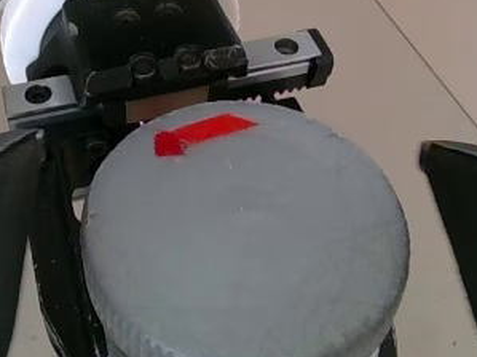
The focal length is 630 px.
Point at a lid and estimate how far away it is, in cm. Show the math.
Position in the image: (243, 228)
Edge pixels: (94, 304), (406, 234)
Size in pixels = √((406 − 94)² + (304 − 234)²) = 320 px
Actual size ≈ 4.6 cm
Distance = focal length × actual size / size in pixels = 630 × 4.6 / 320 = 9.1 cm
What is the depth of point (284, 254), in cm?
8.8
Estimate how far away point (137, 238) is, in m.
0.09
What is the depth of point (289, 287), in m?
0.08
